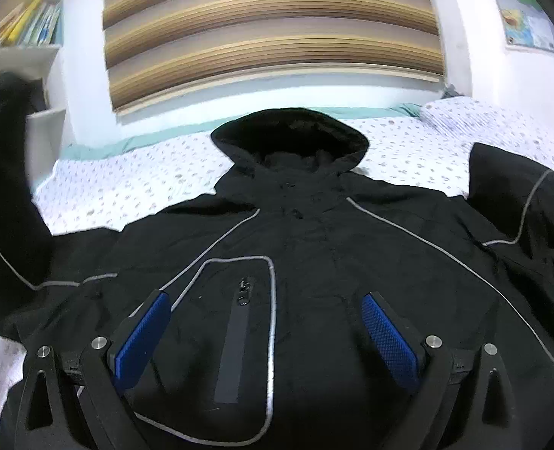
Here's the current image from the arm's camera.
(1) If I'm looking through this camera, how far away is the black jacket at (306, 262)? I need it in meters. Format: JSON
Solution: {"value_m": 0.214}
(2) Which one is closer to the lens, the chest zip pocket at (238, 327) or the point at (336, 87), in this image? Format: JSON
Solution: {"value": "chest zip pocket at (238, 327)"}
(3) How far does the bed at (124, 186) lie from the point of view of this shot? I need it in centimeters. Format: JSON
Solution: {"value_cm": 48.9}
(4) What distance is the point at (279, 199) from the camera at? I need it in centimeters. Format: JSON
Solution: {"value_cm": 29.8}
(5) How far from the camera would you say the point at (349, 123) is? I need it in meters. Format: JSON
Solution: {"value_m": 0.672}
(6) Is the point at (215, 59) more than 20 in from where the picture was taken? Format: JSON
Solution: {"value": true}
